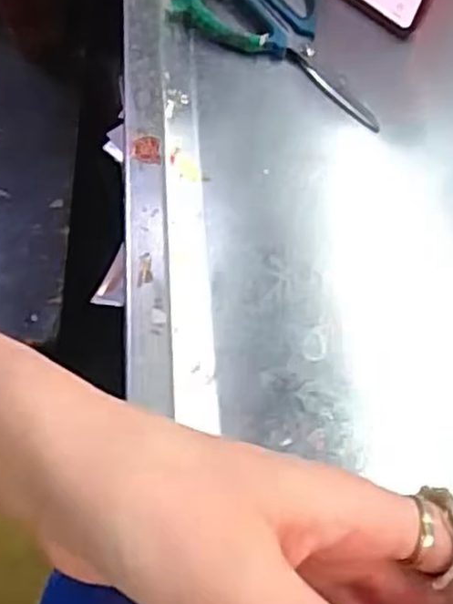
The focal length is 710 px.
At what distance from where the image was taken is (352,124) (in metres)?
0.43

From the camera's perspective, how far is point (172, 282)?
382 millimetres

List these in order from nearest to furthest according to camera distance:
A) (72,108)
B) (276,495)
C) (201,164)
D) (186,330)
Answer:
(276,495) → (186,330) → (201,164) → (72,108)

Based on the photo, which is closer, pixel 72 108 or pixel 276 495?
pixel 276 495

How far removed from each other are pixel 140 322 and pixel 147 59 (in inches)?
7.21

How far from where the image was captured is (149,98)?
17.09 inches

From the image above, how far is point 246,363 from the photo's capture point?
366 mm

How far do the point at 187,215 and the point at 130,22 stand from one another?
0.507 feet

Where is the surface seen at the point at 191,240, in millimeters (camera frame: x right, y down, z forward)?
(-19, -36, 397)

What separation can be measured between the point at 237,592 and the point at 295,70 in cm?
35.3

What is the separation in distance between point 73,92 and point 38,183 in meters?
0.16

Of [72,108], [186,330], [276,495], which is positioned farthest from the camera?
[72,108]

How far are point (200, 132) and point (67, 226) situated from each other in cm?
46.4

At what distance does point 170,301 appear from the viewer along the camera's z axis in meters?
0.38

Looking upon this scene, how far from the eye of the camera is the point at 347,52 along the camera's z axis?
47.6cm

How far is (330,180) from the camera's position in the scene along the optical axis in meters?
0.41

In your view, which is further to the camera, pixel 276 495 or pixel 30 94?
pixel 30 94

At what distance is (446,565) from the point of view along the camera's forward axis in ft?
0.72

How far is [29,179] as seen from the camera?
0.87 m

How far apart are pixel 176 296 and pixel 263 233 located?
6.4 cm

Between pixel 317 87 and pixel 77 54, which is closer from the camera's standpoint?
pixel 317 87

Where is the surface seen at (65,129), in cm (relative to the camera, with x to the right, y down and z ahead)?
(-20.9, -22.5, 91.0)

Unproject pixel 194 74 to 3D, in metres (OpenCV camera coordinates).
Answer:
(-0.021, -0.150, 0.451)
